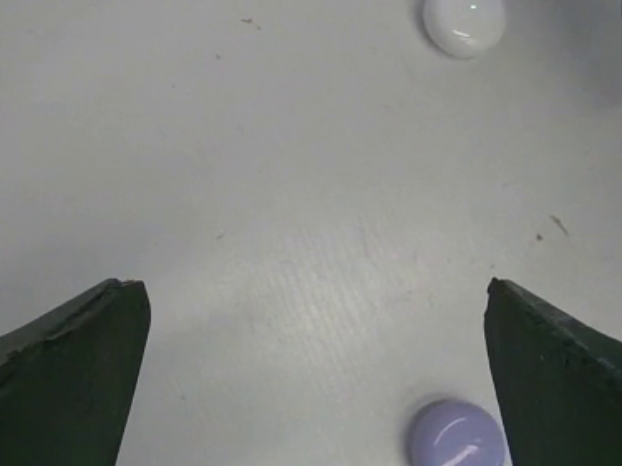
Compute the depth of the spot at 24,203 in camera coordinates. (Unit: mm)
320 millimeters
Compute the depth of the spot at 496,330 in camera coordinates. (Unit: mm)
138 millimeters
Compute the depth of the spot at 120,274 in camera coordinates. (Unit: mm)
326 millimeters
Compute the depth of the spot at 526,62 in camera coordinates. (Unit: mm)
395 millimeters
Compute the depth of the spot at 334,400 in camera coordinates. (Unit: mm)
341 millimeters
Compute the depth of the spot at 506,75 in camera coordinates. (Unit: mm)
390 millimeters
